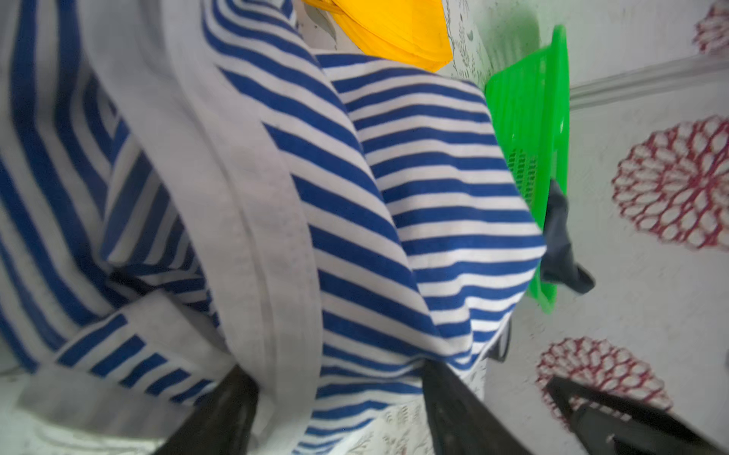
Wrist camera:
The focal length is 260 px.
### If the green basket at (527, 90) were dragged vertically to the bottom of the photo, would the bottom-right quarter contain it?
yes

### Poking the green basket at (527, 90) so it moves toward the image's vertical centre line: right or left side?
right

